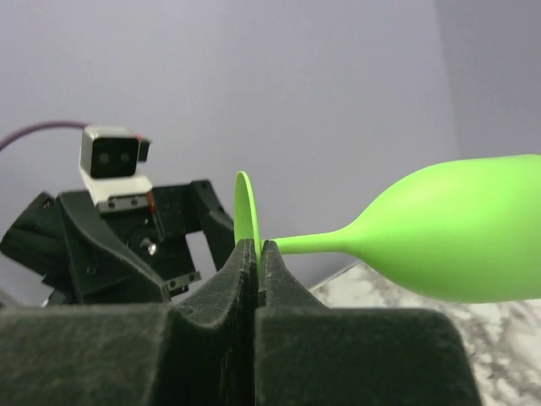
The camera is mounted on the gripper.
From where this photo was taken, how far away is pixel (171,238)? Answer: Approx. 29.7 centimetres
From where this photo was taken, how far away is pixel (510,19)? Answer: Approx. 56.6 centimetres
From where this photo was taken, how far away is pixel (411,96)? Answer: Approx. 75.3 centimetres
